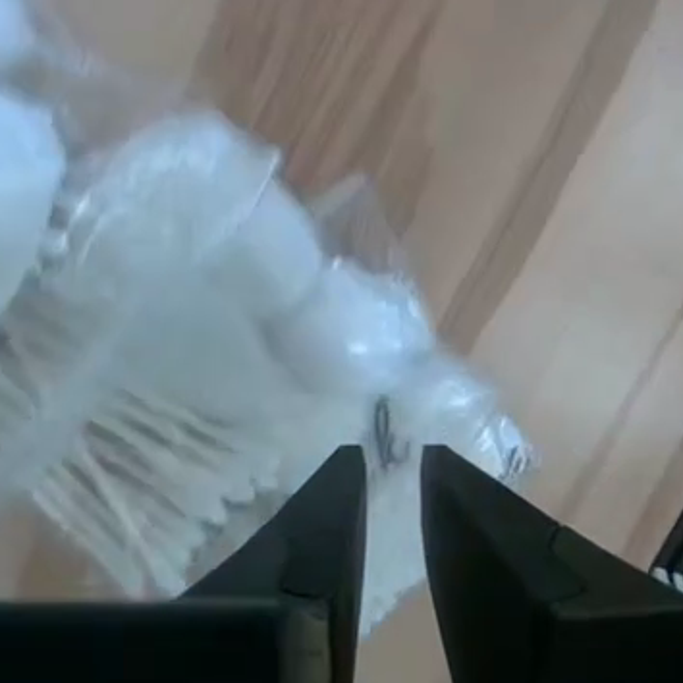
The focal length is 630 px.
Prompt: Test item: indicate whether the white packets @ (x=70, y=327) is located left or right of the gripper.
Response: left

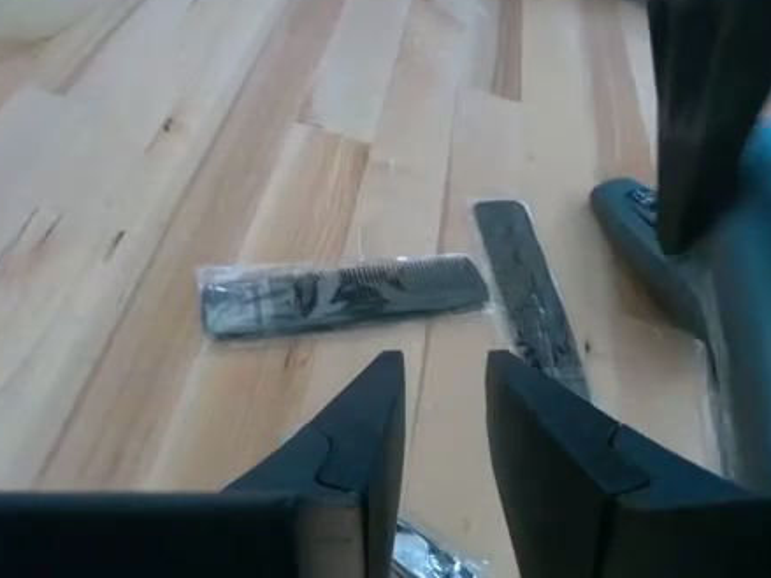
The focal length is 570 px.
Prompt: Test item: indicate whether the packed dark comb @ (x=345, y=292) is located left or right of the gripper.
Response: left

